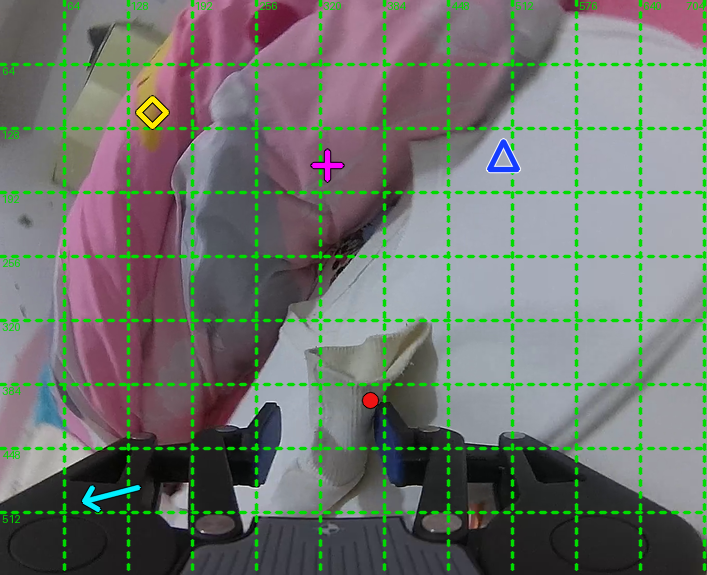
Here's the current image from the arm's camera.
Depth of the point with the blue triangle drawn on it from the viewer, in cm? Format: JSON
{"value_cm": 18.9}
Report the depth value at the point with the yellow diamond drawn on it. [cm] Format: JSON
{"value_cm": 29.6}
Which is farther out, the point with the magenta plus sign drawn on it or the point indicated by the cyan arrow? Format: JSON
{"value": "point with the magenta plus sign drawn on it"}
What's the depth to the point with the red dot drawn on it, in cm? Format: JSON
{"value_cm": 13.2}
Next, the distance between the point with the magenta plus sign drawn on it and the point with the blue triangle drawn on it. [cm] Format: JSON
{"value_cm": 12.8}
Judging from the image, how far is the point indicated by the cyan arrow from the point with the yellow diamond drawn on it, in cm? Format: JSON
{"value_cm": 34.6}
